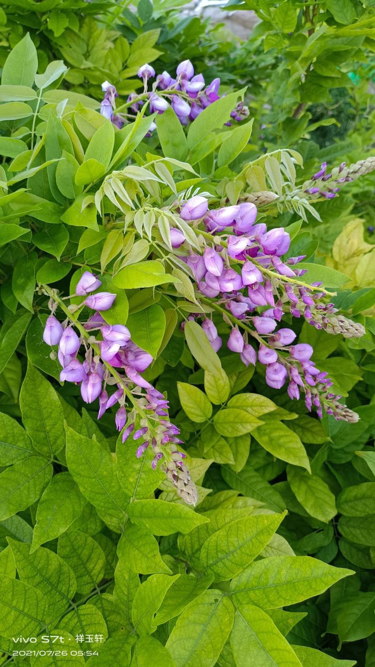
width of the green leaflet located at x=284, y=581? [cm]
2.4
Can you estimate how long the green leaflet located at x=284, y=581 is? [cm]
6.1
